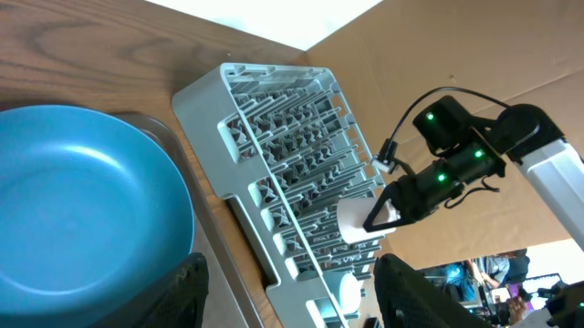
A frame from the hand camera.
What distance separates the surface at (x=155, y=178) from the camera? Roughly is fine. 0.33 m
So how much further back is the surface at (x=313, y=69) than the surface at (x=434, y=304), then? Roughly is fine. 0.65 m
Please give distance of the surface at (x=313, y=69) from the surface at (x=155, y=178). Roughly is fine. 0.50 m
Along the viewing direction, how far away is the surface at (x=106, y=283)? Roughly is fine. 0.28 m
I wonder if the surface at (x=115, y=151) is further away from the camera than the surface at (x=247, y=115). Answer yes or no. no
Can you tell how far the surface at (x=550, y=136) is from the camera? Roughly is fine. 0.37 m
